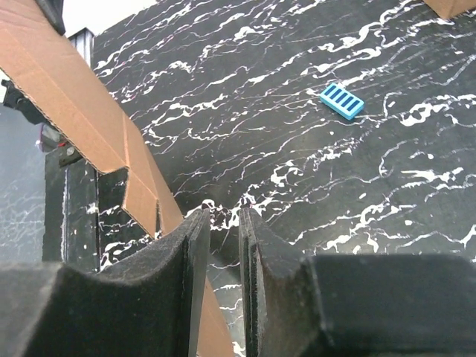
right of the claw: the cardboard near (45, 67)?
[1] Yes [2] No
2
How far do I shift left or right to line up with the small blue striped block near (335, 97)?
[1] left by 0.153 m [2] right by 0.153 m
2
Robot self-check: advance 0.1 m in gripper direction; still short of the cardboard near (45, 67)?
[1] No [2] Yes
1
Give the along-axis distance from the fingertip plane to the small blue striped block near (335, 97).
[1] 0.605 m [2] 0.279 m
2
